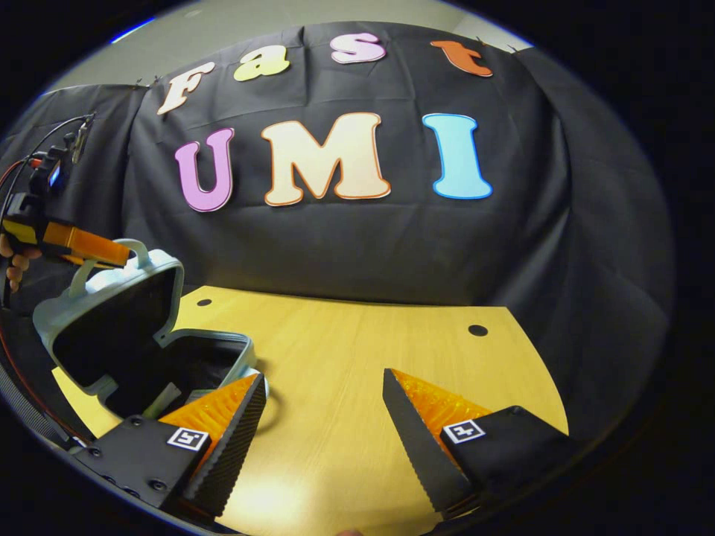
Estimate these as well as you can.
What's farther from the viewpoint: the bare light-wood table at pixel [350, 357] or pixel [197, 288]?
Pixel [197, 288]

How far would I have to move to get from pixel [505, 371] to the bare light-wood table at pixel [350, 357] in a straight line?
0.354 metres

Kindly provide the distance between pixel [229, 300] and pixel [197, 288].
0.220 metres

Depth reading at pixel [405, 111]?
0.567 metres

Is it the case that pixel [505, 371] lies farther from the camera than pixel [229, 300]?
No

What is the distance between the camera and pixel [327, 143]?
0.608 metres

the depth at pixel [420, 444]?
0.073 metres

